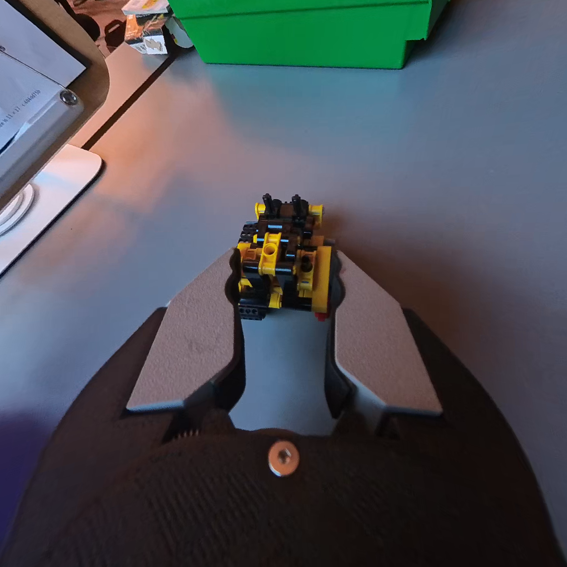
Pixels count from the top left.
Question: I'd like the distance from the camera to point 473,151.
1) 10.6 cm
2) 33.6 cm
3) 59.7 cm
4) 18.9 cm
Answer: 4) 18.9 cm

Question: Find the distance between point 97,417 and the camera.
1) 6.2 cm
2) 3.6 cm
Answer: 1) 6.2 cm

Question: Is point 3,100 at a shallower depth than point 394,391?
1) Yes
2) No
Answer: 2) No

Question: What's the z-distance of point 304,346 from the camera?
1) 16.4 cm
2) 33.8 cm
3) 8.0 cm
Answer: 1) 16.4 cm

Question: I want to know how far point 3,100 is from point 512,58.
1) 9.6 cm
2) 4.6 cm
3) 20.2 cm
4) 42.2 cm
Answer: 4) 42.2 cm

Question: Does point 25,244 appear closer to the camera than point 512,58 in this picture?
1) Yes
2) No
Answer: 2) No

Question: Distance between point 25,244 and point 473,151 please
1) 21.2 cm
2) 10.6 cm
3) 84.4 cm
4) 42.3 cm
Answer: 4) 42.3 cm

